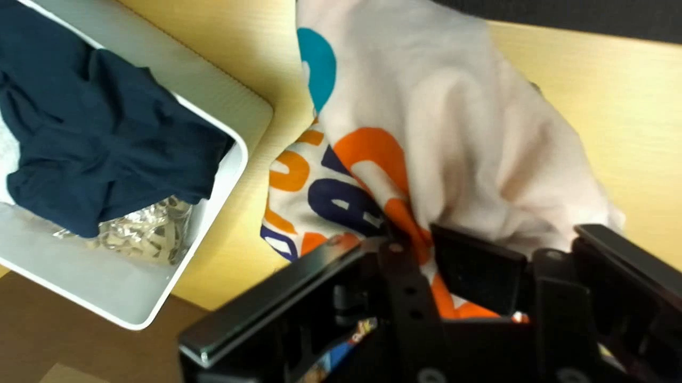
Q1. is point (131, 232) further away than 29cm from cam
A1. Yes

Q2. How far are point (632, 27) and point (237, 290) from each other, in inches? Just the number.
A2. 25.5

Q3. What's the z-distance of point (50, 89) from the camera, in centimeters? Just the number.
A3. 34.0

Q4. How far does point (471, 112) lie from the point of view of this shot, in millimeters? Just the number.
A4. 142

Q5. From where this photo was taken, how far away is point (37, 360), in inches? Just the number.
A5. 19.4

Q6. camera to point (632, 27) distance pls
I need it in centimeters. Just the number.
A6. 46.6

